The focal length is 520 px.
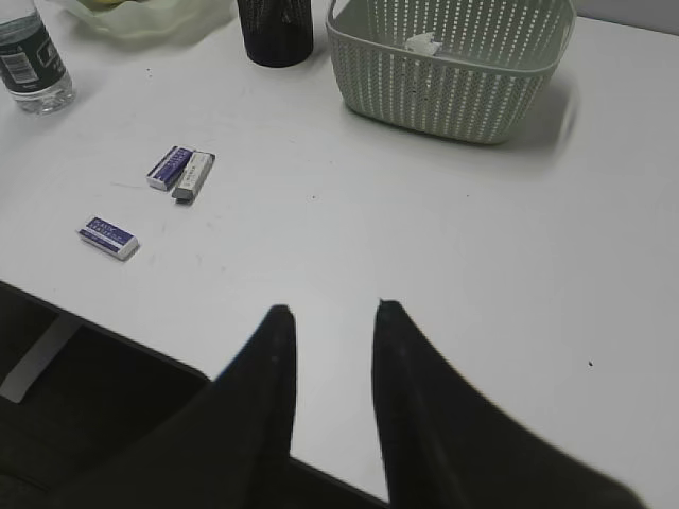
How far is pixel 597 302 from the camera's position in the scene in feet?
1.239

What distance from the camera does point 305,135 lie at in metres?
0.498

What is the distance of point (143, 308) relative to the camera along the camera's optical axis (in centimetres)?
38.5

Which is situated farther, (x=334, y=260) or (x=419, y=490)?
(x=334, y=260)

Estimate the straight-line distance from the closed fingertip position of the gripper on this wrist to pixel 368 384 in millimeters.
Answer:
236

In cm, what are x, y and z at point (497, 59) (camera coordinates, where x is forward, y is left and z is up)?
(54.6, -16.2, 18.2)

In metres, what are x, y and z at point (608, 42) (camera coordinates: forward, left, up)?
(0.578, -0.294, 0.211)

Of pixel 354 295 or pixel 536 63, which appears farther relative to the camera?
pixel 536 63

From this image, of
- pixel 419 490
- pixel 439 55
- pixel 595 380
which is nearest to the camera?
pixel 419 490

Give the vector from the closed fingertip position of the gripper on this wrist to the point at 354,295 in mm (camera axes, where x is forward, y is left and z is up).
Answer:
(265, -11, -20)

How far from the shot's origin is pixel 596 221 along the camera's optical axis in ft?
1.392

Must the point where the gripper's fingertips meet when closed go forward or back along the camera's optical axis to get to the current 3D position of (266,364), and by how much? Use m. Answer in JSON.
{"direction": "back", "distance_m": 0.031}

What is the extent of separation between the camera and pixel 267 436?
7.9 cm

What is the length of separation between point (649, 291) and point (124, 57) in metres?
0.558

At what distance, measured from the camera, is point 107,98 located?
538mm

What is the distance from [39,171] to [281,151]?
21.9cm

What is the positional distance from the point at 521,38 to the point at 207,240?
0.364 m

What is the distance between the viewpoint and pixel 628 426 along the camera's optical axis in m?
0.323

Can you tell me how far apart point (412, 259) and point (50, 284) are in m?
0.277

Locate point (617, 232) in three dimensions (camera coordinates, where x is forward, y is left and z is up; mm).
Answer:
(416, -219, 2)

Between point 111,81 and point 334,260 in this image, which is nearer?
point 334,260

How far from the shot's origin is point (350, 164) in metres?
0.471

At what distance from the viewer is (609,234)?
1.361 feet

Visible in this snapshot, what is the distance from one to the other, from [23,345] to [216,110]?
0.937m

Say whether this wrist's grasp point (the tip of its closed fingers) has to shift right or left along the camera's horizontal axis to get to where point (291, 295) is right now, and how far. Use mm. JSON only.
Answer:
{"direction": "left", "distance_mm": 36}

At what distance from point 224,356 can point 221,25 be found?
423 millimetres

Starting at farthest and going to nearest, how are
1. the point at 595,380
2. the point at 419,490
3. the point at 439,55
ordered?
the point at 439,55 > the point at 595,380 > the point at 419,490
